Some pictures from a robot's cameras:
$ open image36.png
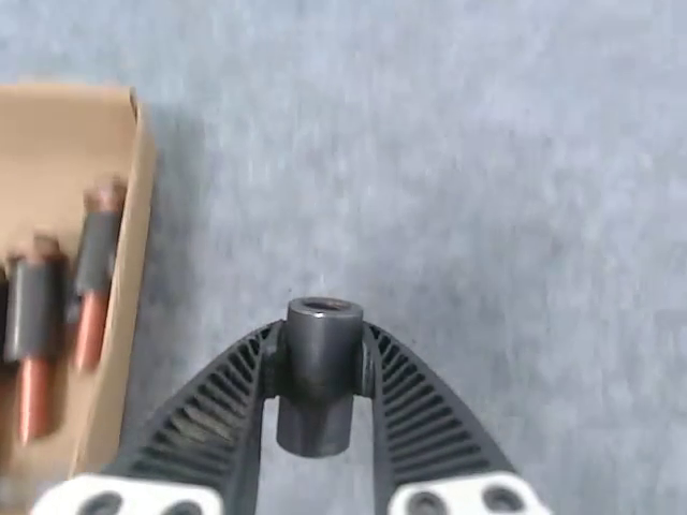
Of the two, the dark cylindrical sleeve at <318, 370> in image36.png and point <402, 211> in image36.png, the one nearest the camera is the dark cylindrical sleeve at <318, 370> in image36.png.
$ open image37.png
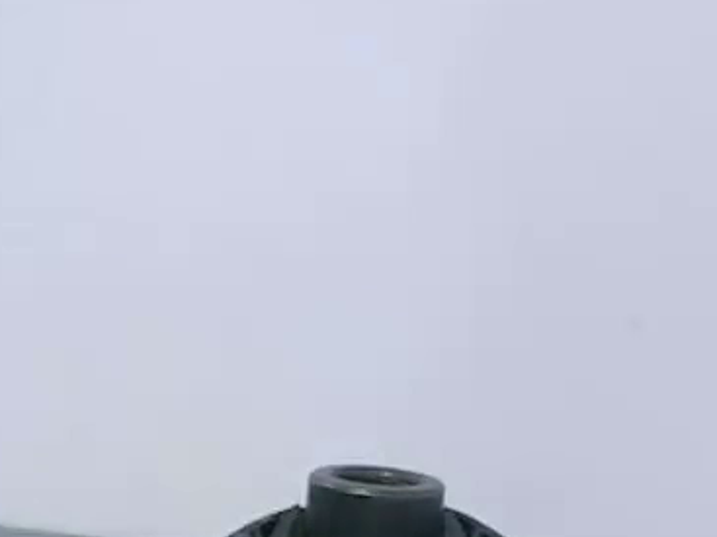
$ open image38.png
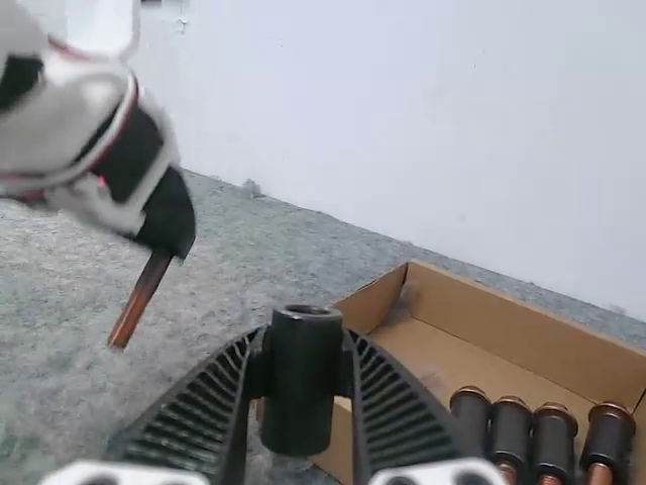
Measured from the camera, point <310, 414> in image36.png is 118 millimeters away.
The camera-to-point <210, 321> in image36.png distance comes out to 197 millimeters.
